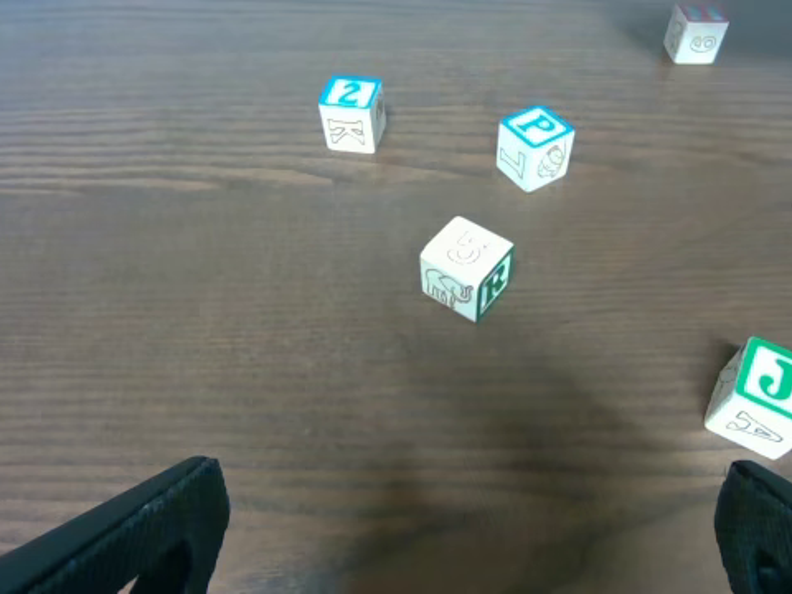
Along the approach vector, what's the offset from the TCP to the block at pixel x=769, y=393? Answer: 8.8 cm ahead.
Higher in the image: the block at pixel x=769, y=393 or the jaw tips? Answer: In the image, the block at pixel x=769, y=393 appears higher than the jaw tips.
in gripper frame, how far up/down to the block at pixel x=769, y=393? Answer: It's 4.4 cm down in the gripper's frame.
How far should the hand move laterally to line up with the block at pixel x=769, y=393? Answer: Estimate: 11.0 cm right.
